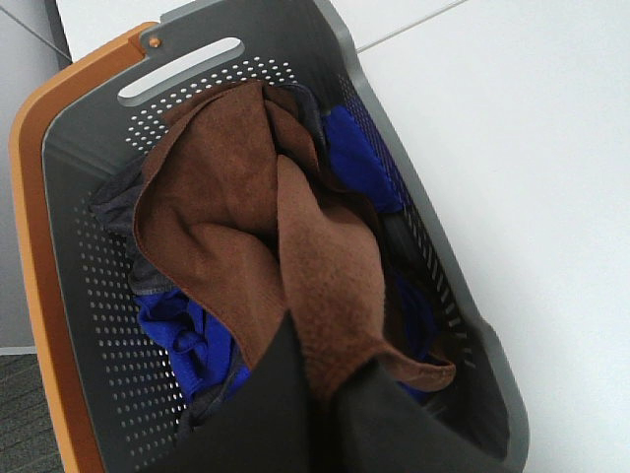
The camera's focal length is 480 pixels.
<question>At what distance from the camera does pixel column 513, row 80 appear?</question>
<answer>49.5 centimeters from the camera.</answer>
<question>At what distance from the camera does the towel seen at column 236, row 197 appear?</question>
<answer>40.2 centimeters from the camera.</answer>
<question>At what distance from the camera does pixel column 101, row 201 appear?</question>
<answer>43.0 centimeters from the camera.</answer>
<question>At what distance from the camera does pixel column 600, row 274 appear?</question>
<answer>43.5 centimeters from the camera.</answer>
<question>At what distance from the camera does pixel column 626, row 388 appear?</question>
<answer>41.0 centimeters from the camera.</answer>
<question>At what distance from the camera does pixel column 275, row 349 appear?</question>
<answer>9.4 centimeters from the camera.</answer>
